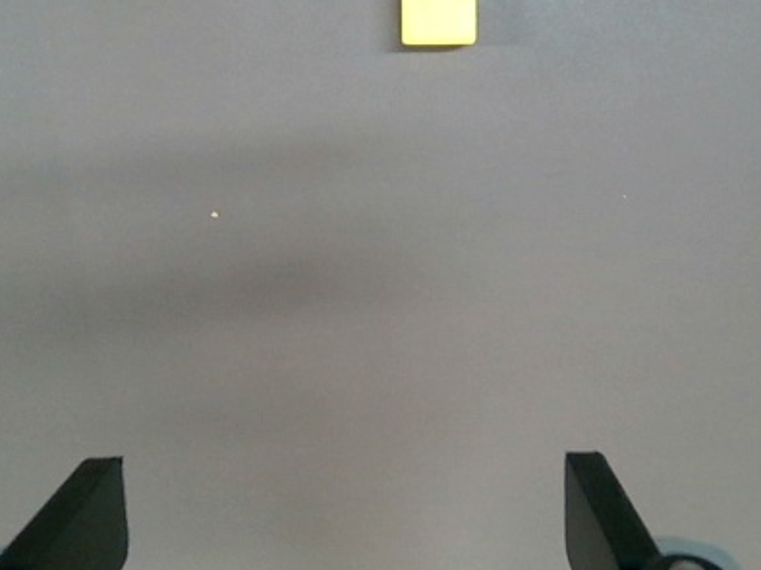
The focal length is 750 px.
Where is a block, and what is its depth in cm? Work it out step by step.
Position in the image: (437, 8)
Opposite edges: (402, 6), (476, 6)
Span in the image = 476 - 402 = 74 px
Real span ≈ 4.9 cm
Depth = focal length × real span / span in the image = 750 × 4.9 / 74 = 49.7 cm
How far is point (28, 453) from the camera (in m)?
0.611
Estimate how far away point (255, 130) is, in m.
0.556
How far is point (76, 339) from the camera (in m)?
0.590
